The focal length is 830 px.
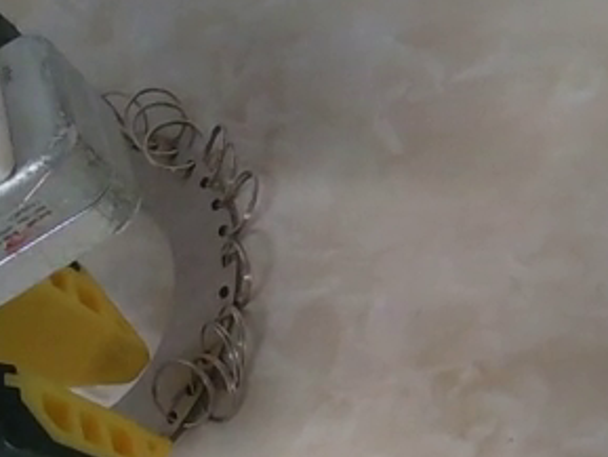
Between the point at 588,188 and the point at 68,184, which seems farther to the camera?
the point at 588,188

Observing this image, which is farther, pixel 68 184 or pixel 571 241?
pixel 571 241

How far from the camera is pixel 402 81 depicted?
28.0 cm

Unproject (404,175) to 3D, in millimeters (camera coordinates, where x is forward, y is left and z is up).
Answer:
(265, -32, 16)

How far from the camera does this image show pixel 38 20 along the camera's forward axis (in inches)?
16.29

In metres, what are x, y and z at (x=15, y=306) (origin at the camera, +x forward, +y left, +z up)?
(0.240, 0.078, -0.022)

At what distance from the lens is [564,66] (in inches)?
9.70

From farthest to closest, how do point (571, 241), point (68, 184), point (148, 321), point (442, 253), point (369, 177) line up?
point (148, 321)
point (369, 177)
point (442, 253)
point (571, 241)
point (68, 184)

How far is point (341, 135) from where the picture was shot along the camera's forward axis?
0.286 meters

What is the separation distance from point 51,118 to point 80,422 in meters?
0.090

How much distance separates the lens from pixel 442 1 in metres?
0.282

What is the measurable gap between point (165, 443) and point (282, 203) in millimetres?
91

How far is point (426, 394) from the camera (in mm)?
232

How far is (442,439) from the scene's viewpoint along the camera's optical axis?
22.4 centimetres

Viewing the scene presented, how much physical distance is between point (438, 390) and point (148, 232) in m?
0.138

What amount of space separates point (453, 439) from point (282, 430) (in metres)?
0.058

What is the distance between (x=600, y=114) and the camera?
9.19 inches

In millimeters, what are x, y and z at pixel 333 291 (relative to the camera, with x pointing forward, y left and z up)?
(264, -10, -20)

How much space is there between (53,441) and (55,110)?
7.9cm

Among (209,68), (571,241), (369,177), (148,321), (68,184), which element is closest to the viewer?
(68,184)

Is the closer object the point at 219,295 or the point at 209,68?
the point at 219,295

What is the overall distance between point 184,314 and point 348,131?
0.084 m

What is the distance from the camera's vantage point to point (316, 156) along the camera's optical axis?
0.288 m
